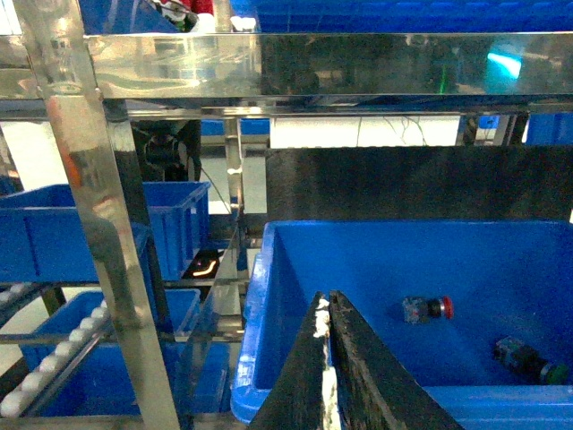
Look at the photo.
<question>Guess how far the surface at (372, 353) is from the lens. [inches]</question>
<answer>2.9 in.</answer>
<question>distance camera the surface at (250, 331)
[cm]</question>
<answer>31.2 cm.</answer>
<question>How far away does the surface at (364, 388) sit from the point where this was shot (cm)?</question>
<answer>7.0 cm.</answer>
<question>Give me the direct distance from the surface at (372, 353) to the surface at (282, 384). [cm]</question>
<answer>2.0 cm.</answer>
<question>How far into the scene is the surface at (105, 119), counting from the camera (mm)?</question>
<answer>230 mm.</answer>
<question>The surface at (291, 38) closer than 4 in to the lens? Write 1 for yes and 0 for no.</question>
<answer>0</answer>
